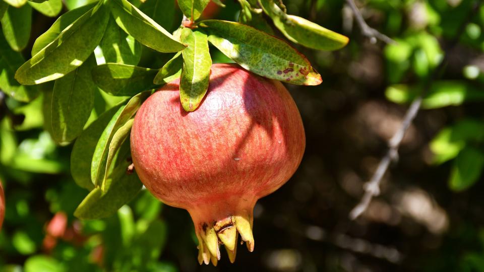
Confirm or deny: the green leaf at [261, 53] is wider than 40 millimeters.
Nope.
Please compute the straight-line distance between the green leaf at [261, 53] and the pomegranate at [218, 153]. I need it in millimeters. Digits only.
55
How far does the green leaf at [261, 53] extend at its longest in millimeters? Digits only.
61
Does the pomegranate at [218, 153] fit in 200 millimeters of space side to side?
Yep.
how long is the thing, the pomegranate calyx
I need it in millimeters. Digits only.
28
